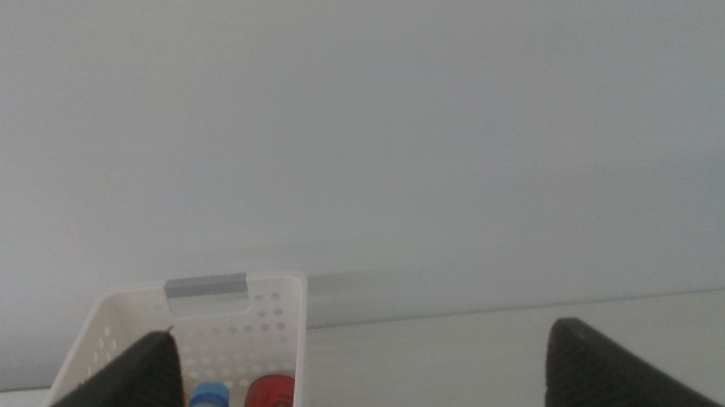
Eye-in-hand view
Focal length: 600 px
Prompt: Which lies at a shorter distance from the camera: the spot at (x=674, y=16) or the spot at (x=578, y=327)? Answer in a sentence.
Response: It's the spot at (x=578, y=327).

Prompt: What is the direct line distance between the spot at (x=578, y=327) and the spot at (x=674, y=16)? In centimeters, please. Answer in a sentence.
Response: My estimate is 50.7cm.

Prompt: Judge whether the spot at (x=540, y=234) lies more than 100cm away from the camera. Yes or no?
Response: No

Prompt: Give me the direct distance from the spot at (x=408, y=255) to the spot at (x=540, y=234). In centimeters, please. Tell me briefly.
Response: Approximately 14.0cm.

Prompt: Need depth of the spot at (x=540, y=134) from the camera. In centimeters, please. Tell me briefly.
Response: Somewhere near 57.5cm.

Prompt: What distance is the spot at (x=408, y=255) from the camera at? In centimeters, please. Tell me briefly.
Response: About 63.7cm from the camera.

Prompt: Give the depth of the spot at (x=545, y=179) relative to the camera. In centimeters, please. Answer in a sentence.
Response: Its depth is about 60.2cm.

